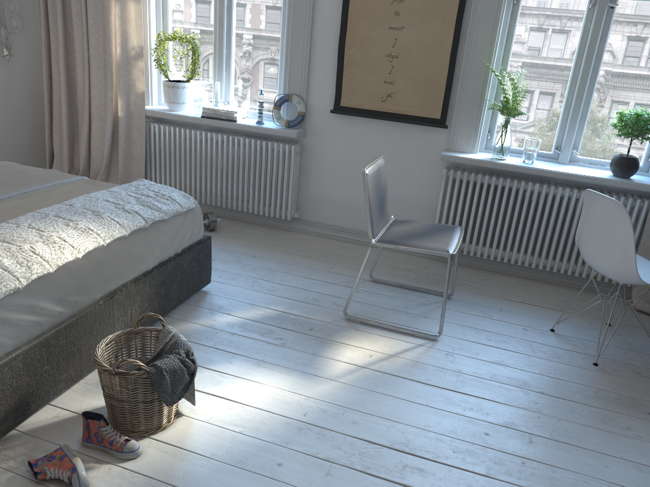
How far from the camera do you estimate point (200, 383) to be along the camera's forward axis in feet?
7.67

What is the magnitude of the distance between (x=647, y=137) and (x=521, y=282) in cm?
111

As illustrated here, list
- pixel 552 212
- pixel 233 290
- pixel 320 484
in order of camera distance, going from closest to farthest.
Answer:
pixel 320 484, pixel 233 290, pixel 552 212

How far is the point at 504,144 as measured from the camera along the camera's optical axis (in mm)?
3434

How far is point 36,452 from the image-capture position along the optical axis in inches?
74.9

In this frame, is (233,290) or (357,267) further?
(357,267)

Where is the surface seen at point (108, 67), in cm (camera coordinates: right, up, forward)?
(-151, 130, 394)

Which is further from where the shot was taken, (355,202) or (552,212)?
(355,202)

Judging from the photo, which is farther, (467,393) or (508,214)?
(508,214)

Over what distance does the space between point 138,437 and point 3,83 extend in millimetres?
3356

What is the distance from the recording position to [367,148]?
12.6 ft

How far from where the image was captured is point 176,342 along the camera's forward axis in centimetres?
205

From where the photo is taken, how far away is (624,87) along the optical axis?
11.0 ft

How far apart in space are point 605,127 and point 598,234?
111 centimetres

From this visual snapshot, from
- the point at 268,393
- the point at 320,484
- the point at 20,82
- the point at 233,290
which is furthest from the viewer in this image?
the point at 20,82

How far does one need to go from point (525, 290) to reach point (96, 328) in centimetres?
251

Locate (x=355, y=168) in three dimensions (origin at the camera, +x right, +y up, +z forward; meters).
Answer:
(0.21, 0.59, 3.92)

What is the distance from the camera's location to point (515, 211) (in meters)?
3.52

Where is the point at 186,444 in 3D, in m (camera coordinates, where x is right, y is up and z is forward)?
(-0.49, -0.68, 2.00)

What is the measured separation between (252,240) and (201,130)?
35.5 inches

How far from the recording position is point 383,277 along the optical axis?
3525 mm

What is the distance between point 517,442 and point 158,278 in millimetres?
1703

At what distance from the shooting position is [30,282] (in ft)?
6.32
